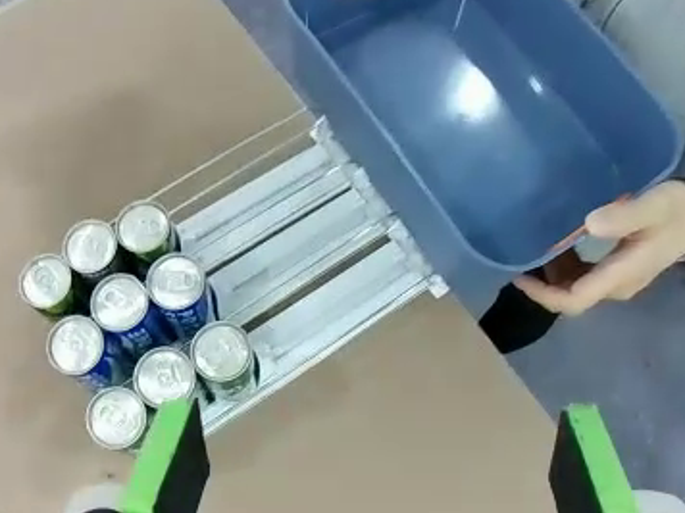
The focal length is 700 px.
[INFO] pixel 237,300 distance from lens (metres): 0.726
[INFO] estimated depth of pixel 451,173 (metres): 0.546
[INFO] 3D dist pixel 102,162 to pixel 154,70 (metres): 0.140
